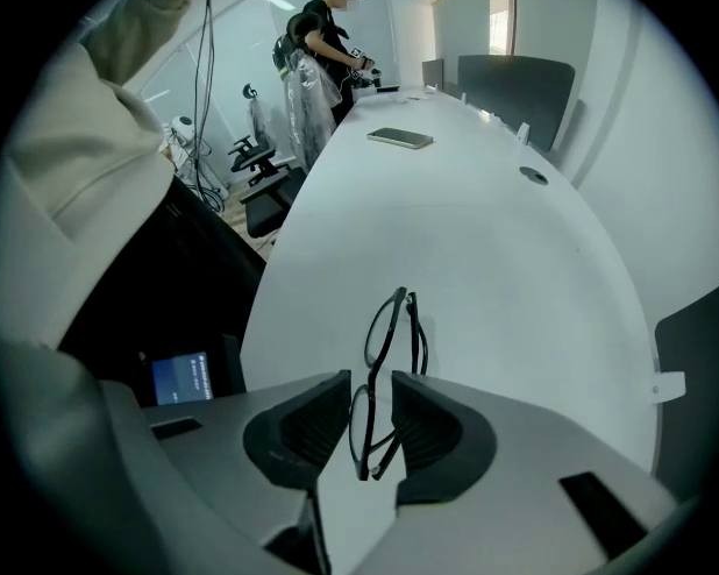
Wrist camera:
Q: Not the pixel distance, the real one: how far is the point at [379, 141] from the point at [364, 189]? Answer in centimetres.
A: 20.8
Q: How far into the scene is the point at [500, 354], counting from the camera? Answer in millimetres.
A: 119
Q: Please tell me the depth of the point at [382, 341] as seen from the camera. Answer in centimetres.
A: 15.0
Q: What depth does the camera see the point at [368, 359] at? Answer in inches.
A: 5.7
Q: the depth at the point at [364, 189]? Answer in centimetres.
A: 24.9
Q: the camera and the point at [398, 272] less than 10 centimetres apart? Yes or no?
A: no
